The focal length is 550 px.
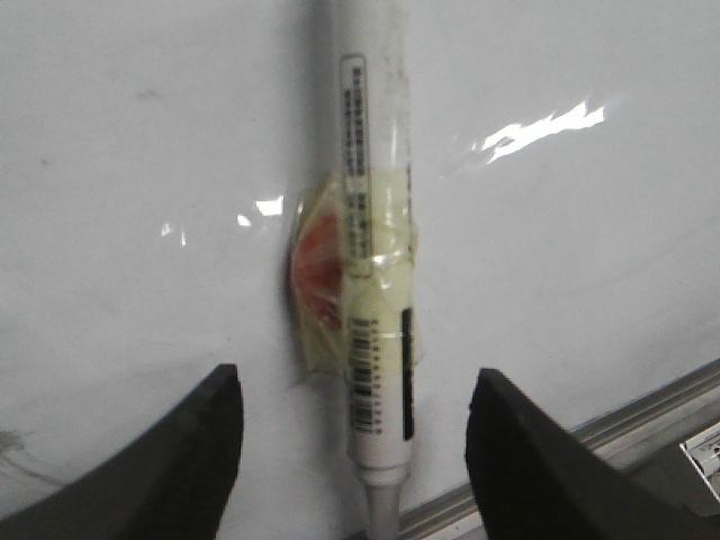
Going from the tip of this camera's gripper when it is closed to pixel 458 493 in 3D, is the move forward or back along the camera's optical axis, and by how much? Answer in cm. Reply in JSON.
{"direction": "forward", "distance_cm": 3.9}

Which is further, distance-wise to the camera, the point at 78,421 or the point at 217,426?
the point at 78,421

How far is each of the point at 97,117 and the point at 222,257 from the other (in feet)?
0.12

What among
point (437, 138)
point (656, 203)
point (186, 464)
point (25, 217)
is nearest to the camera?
point (186, 464)

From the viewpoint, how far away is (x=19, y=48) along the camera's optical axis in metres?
0.10

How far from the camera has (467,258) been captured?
5.79 inches

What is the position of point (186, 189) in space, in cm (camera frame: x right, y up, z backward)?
(-3.7, 1.2, -11.8)

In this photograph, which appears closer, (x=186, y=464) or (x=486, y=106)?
(x=186, y=464)

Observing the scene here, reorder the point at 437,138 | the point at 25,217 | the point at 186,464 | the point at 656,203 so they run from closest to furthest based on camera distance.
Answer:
the point at 186,464 < the point at 25,217 < the point at 437,138 < the point at 656,203

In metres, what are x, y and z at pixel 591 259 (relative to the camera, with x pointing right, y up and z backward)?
(0.068, -0.003, -0.164)

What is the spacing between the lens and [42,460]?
0.11 m

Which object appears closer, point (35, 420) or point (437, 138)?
point (35, 420)

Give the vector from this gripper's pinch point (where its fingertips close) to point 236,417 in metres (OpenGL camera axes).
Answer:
(-0.022, 0.002, 0.014)

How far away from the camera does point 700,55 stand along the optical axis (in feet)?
0.57

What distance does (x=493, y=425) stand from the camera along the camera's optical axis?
99 millimetres

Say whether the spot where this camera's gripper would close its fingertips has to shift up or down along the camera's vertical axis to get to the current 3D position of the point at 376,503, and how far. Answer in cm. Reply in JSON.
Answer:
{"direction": "down", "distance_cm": 2.3}

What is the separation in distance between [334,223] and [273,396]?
0.04 m

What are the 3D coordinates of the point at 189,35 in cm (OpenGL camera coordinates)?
(-3.5, 4.3, -11.4)

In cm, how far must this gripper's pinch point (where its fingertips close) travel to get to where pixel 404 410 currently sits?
1.0

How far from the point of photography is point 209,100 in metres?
0.12

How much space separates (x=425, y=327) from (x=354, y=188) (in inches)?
1.92

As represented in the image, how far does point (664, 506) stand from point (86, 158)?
0.11 meters

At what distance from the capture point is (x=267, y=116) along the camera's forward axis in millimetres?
122

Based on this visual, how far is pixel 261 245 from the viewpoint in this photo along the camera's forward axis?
126 mm

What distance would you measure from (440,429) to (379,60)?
3.78 inches

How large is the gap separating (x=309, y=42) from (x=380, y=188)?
39 millimetres

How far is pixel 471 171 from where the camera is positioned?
145 mm
